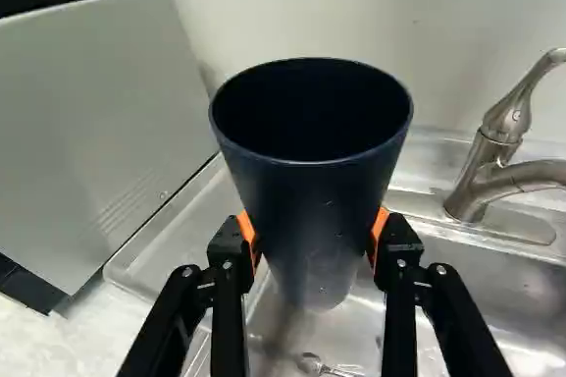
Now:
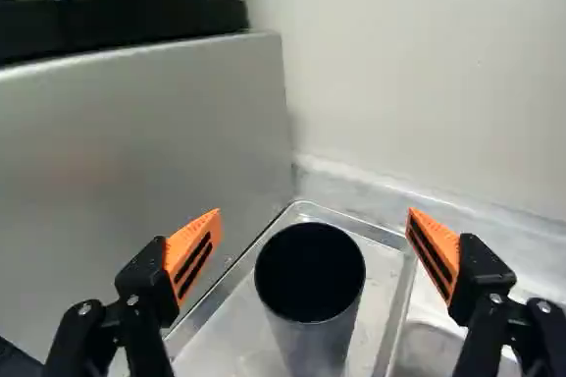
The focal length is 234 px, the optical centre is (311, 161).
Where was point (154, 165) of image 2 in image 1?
[65, 108]
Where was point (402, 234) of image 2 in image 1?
hidden
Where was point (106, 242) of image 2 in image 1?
[38, 169]
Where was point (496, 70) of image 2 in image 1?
[350, 8]
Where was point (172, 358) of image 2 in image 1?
[126, 266]
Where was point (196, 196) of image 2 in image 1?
[114, 136]
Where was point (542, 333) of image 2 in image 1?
on the gripper
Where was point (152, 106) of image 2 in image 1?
[51, 58]
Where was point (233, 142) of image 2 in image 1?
[141, 90]
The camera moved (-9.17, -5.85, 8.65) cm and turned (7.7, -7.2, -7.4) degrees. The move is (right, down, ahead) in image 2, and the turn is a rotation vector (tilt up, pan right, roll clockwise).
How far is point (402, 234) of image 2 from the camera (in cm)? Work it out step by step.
Same point in image 1: hidden, so can't triangulate
Depth ~ 38.3 cm
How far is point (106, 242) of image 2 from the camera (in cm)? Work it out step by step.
Same point in image 1: (38, 169)
Lens distortion: too large to triangulate
Depth ~ 18.9 cm
